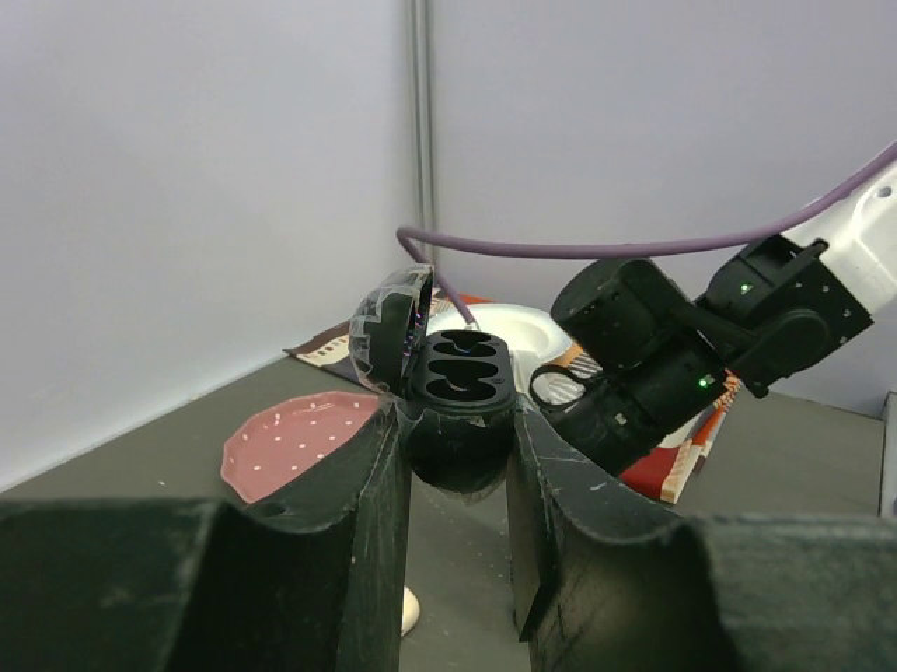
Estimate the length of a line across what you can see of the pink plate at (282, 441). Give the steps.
Physical size ≈ 17.6 cm
Edge pixels: (225, 479), (354, 393)
Size in the image = √((354 - 225)² + (479 - 393)²) = 155 px
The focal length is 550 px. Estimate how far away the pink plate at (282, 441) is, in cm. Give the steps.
Distance = focal length · physical size / size in the image = 550 · 17.6 / 155 = 62.5 cm
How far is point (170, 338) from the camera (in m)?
0.67
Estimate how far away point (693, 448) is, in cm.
56.8
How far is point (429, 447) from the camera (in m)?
0.11
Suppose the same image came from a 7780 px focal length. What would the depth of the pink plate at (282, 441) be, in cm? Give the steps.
Distance = focal length · physical size / size in the image = 7780 · 17.6 / 155 = 883.4 cm
